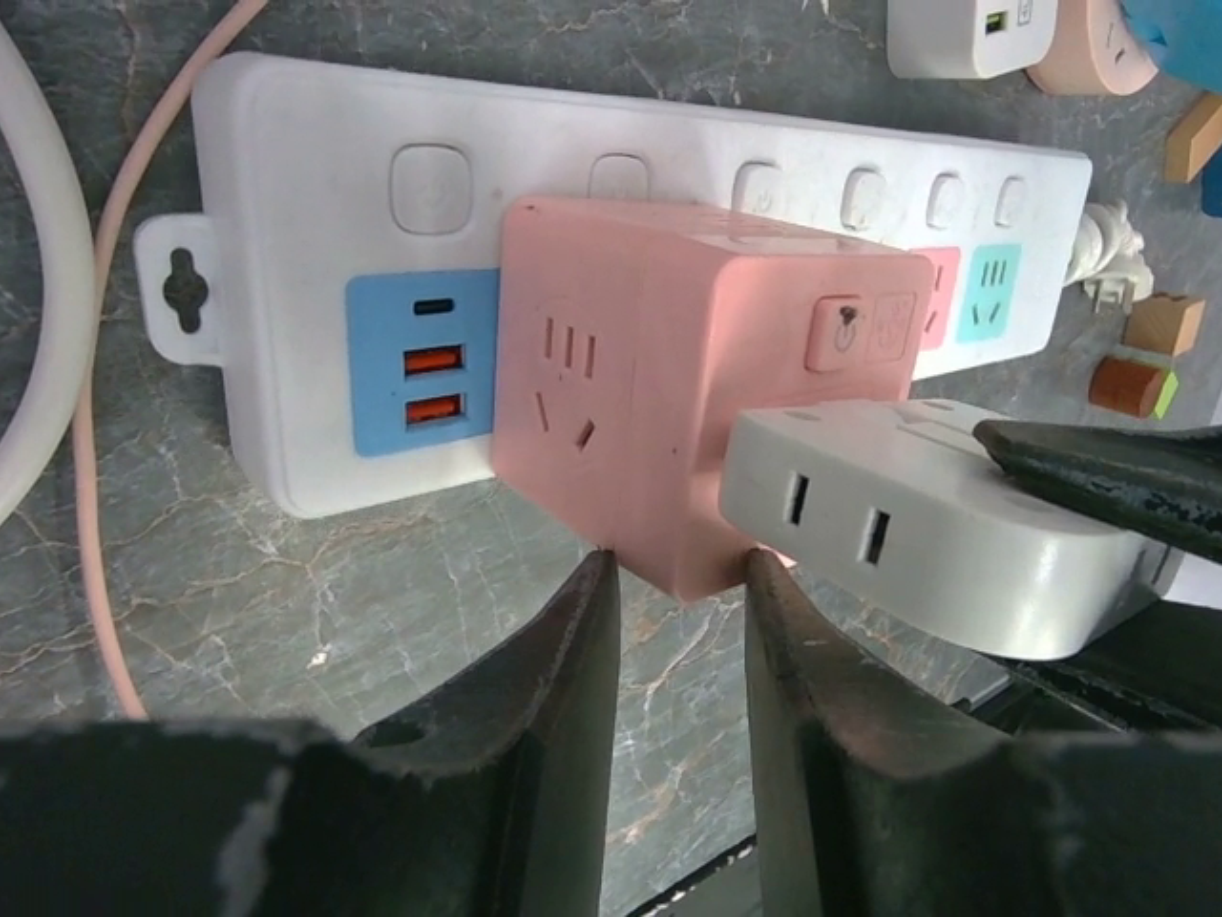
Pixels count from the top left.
Reading the image from right to left, which do you come to first, the pink socket cube at (x=669, y=383) or the white plug at (x=917, y=526)?
1) the white plug 2) the pink socket cube
1) the white plug
If a printer prints this photo starting from its top edge, which of the white plug at (x=917, y=526) or the pink socket cube at (x=669, y=383) gets printed first?
1) the pink socket cube 2) the white plug
1) the pink socket cube
Suppose another picture is butted against this photo's left edge. Is the white plug at (x=917, y=526) nearer that shared border than the opposite edge?
1) no 2) yes
1) no
